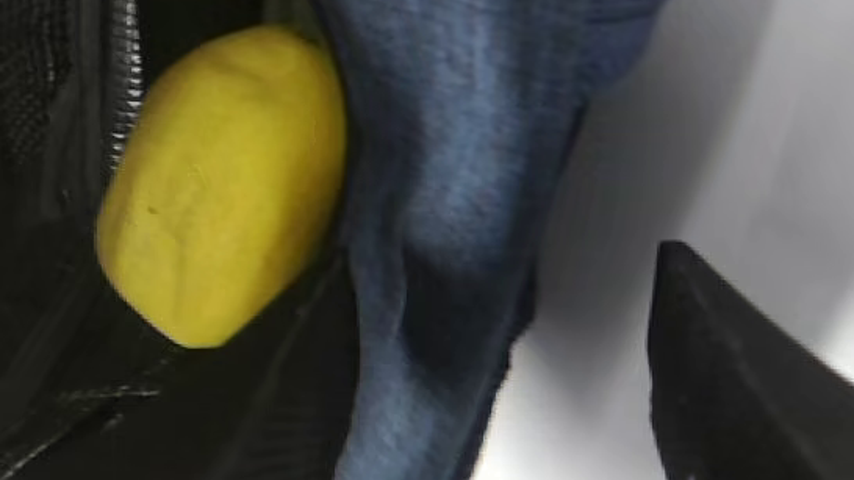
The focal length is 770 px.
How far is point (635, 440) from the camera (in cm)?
19.4
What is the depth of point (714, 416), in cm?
8.8
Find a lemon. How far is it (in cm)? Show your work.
Location: (219, 180)
Edges: (164, 333), (292, 29)
Size in the image = √((292 - 164)² + (333 - 29)²) = 330 px
Real size ≈ 7.4 cm
Distance = focal length × real size / size in the image = 770 × 7.4 / 330 = 17.3 cm
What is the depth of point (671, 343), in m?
0.103
